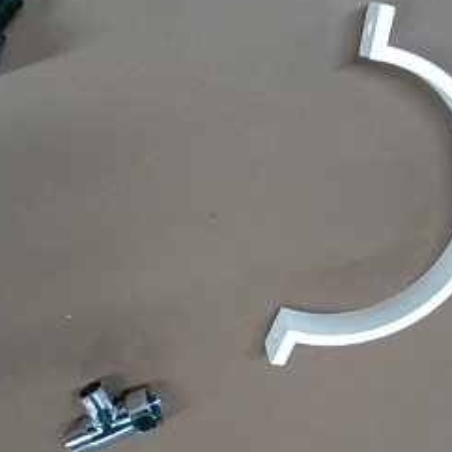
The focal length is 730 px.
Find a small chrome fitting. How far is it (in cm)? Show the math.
Position in the image: (114, 417)
Edges: (98, 379), (118, 438)
Apparent span = sqrt((118 - 98)^2 + (438 - 379)^2) = 62 px
Real span ≈ 3.8 cm
Depth = focal length * real span / apparent span = 730 * 3.8 / 62 = 44.7 cm
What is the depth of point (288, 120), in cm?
37.0
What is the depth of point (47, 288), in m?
0.400
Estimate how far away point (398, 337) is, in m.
0.418
